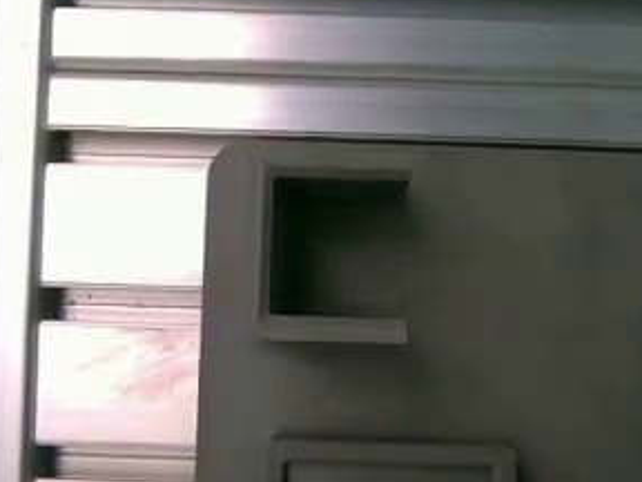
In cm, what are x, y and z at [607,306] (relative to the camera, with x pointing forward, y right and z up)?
(21.4, 7.0, -1.6)

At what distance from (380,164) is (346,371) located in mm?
51

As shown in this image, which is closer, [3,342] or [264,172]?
[264,172]

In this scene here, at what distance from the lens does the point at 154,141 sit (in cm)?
22.9

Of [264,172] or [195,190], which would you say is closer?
[264,172]

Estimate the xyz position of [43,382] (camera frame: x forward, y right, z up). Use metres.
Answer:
(0.223, -0.070, -0.036)

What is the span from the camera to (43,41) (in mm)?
229

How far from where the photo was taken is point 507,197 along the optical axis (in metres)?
0.217

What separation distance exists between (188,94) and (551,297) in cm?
10.4

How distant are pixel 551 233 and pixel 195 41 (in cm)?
10.2

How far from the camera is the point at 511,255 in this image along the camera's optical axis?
0.215 meters

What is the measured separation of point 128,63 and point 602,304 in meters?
0.134

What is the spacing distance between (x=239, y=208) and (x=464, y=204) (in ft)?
0.181

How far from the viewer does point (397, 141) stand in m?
0.225

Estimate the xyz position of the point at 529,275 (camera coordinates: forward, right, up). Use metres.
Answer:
(0.215, 0.051, -0.009)

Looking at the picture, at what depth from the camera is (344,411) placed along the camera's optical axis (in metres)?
0.213

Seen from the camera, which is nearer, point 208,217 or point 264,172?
point 264,172

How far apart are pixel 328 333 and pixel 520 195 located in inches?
2.72

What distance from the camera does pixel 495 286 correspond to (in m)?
0.215

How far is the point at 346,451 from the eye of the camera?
20.1cm

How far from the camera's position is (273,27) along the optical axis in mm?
229
